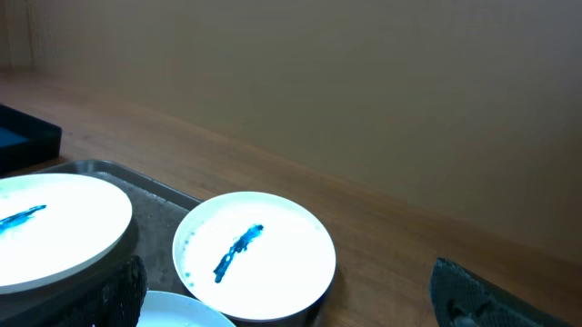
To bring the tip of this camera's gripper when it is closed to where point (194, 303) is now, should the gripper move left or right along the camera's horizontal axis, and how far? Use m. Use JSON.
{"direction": "left", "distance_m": 0.082}

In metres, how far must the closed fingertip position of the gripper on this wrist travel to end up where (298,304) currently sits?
0.220

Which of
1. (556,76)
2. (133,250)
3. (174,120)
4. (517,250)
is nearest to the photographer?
(133,250)

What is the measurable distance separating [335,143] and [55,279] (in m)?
0.490

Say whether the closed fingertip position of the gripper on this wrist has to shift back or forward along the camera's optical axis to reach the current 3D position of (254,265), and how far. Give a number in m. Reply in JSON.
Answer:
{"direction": "forward", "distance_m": 0.241}

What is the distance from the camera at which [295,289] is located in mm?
314

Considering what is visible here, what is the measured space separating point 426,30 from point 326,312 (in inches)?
18.28

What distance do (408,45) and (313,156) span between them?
280 millimetres

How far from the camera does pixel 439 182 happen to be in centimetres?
57.0

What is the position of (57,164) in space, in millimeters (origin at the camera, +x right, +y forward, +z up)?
(-350, 443, -4)

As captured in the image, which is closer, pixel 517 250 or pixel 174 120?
pixel 517 250

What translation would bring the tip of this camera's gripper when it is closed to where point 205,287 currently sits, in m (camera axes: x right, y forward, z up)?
(-0.084, 0.205, -0.093)

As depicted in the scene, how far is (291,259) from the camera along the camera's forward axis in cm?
35.3

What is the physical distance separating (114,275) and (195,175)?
0.446 m

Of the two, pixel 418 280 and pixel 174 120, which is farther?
pixel 174 120

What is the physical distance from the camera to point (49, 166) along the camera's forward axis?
43.3 cm

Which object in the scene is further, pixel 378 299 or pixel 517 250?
pixel 517 250

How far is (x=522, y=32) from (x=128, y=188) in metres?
0.642

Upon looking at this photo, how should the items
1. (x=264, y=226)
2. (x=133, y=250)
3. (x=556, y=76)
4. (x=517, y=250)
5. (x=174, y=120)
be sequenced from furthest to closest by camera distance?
(x=174, y=120), (x=517, y=250), (x=556, y=76), (x=264, y=226), (x=133, y=250)

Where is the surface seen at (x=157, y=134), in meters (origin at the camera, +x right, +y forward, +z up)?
(-0.276, 0.623, 0.058)

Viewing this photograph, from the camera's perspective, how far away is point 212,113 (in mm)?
697

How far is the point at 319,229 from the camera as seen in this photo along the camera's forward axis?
377mm

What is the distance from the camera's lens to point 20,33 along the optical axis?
80.6 centimetres

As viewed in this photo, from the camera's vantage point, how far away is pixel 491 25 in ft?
1.514

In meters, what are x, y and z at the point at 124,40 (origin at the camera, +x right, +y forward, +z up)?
(-0.401, 0.714, 0.298)

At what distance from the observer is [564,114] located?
0.469m

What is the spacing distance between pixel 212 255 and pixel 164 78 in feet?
1.748
